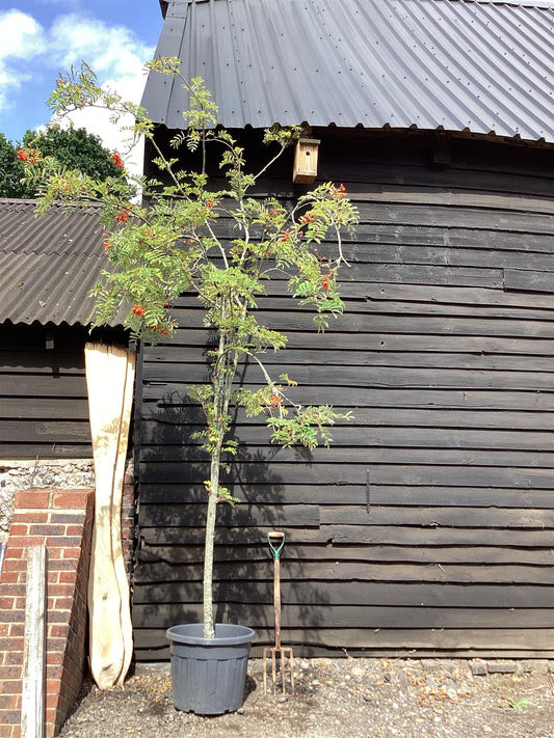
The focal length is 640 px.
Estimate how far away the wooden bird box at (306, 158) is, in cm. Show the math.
Edges: (308, 138), (304, 184)
Real size ≈ 37.0 cm
Size in pixels = √((308 − 304)² + (184 − 138)²) = 46 px
Depth = focal length × real size ÷ size in pixels = 640 × 37.0 ÷ 46 = 514.8 cm
